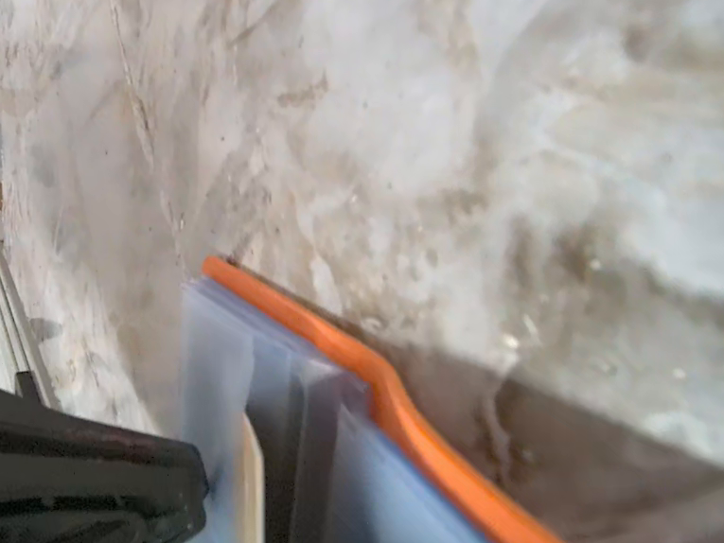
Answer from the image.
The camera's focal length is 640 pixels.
- Tell me how far into the scene point x=13, y=84 sits, measured from the camera.
Options: 623 millimetres | 286 millimetres | 422 millimetres
- 422 millimetres
- How far would I have to move to get from point x=26, y=413 to point x=418, y=114 in a straight line?
Options: 189 millimetres | 108 millimetres
- 108 millimetres
- Give an estimate of the distance between point x=711, y=462 and point x=309, y=405.
Options: 64 millimetres | 113 millimetres
- 64 millimetres
- Could you estimate how far point x=294, y=352 is from the camera?
Options: 26 millimetres | 56 millimetres | 120 millimetres
- 120 millimetres
- is point x=418, y=114 closer than 200 millimetres to the camera
Options: No | Yes
- Yes
- Is the camera more than 300 millimetres away from point x=180, y=449?
Options: Yes | No
- No
- Tell me if point x=309, y=405 is beyond 200 millimetres from the camera.
Options: Yes | No
- No
- Need depth of point x=711, y=462 from the camera.
Options: 7 millimetres | 71 millimetres | 16 millimetres | 33 millimetres
- 71 millimetres
